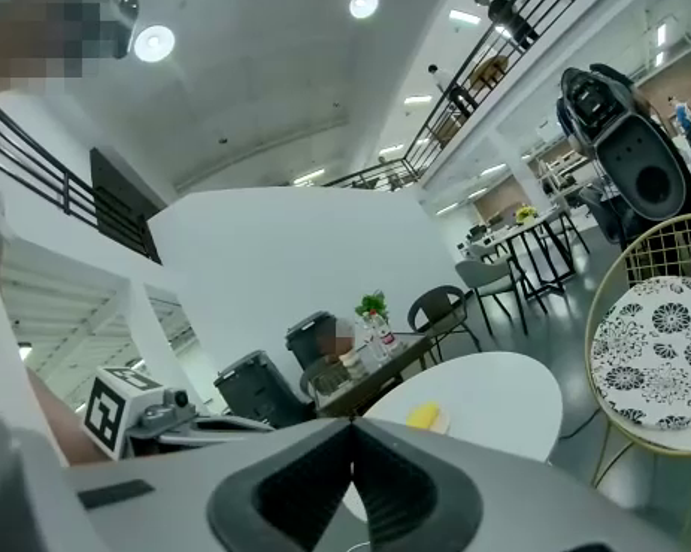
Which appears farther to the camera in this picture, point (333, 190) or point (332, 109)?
point (332, 109)

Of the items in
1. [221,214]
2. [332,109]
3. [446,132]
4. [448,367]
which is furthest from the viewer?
[332,109]

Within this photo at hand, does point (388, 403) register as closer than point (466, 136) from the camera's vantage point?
Yes

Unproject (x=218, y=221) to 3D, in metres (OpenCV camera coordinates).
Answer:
(-1.800, -0.812, 3.046)

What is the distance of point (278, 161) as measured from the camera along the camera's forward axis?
237.72 inches

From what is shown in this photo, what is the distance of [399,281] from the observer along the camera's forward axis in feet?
10.457

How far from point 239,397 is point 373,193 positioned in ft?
10.916

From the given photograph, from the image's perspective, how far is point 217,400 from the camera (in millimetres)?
3863

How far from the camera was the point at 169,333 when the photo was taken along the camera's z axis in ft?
13.140

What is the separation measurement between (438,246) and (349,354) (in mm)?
2806

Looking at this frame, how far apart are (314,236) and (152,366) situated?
96.67 inches

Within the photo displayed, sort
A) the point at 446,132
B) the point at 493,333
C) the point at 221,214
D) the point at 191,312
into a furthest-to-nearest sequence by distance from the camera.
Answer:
1. the point at 446,132
2. the point at 221,214
3. the point at 191,312
4. the point at 493,333

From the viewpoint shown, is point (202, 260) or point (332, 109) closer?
point (202, 260)

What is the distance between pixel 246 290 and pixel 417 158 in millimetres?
5652

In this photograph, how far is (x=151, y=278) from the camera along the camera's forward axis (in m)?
2.320

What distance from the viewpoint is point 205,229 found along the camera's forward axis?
9.828 feet

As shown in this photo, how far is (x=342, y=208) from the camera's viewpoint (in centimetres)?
337.0

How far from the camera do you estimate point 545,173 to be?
310.7 cm

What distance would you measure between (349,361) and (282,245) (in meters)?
2.225

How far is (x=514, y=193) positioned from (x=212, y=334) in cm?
787.3

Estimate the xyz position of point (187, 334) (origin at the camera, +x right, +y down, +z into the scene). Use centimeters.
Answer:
(-335.6, 113.9, 415.8)

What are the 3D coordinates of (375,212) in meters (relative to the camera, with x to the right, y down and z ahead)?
(0.447, -0.974, 3.442)

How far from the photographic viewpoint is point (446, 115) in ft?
14.208
